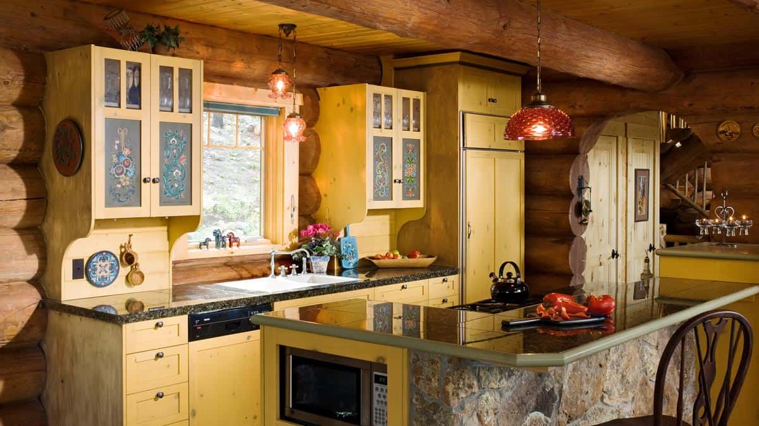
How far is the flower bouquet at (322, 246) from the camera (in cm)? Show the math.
Edge pixels: (319, 223), (319, 273)
Actual size ≈ 36.2 cm
Apparent size = 273 - 223 = 50 px
Focal length ≈ 780 px
Distance = focal length × actual size / apparent size = 780 × 36.2 / 50 = 564.7 cm
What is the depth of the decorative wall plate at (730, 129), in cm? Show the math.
Edge pixels: (716, 130), (741, 130)
Actual size ≈ 19.5 cm
Apparent size = 741 - 716 = 25 px
Distance = focal length × actual size / apparent size = 780 × 19.5 / 25 = 608.4 cm
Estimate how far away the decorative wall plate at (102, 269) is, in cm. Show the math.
Edge pixels: (102, 250), (102, 287)
Actual size ≈ 20.8 cm
Apparent size = 287 - 250 = 37 px
Distance = focal length × actual size / apparent size = 780 × 20.8 / 37 = 438.5 cm
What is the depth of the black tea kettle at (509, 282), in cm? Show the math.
Edge pixels: (509, 260), (509, 303)
Actual size ≈ 22.8 cm
Apparent size = 303 - 260 = 43 px
Distance = focal length × actual size / apparent size = 780 × 22.8 / 43 = 413.6 cm
